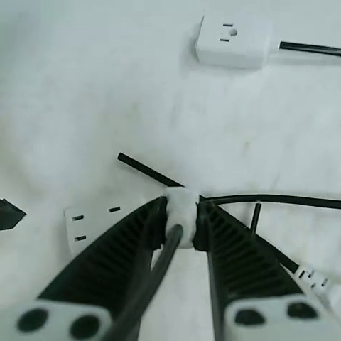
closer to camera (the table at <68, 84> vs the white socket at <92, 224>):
The white socket
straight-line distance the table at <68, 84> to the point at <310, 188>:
20.1 centimetres
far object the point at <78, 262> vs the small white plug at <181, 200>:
The small white plug at <181, 200>
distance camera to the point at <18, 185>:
24.1 centimetres
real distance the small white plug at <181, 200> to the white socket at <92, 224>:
10.6 centimetres
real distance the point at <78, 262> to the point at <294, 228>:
13.7 centimetres
